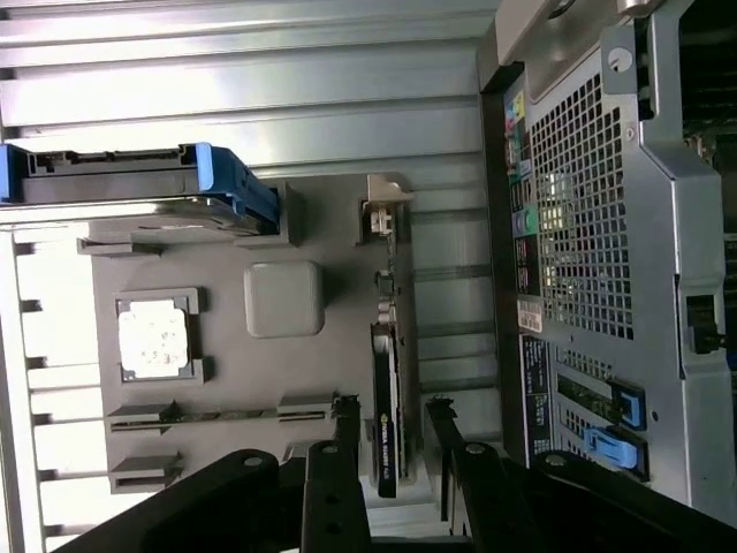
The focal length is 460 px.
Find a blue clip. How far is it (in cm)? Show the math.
Location: (602, 442)
Edges: (584, 434), (637, 462)
Span in pixels = sqrt((637 - 584)**2 + (462 - 434)**2) = 60 px
Actual span ~ 2.4 cm
Depth = focal length * actual span / span in pixels = 460 * 2.4 / 60 = 18.4 cm
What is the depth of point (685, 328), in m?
0.152
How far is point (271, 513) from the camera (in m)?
0.098
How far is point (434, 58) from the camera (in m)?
0.311
